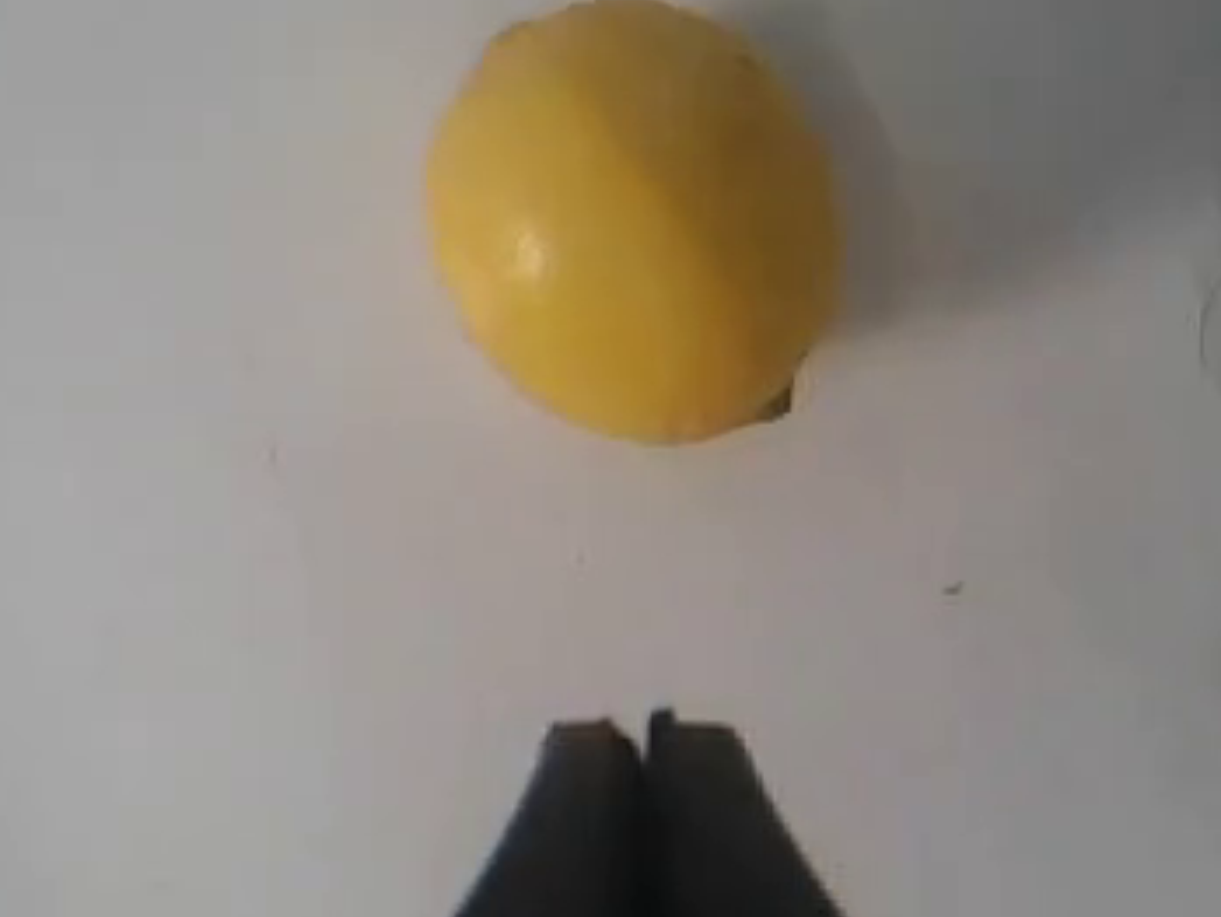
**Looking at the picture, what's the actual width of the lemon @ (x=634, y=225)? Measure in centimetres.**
5.6 cm, roughly.

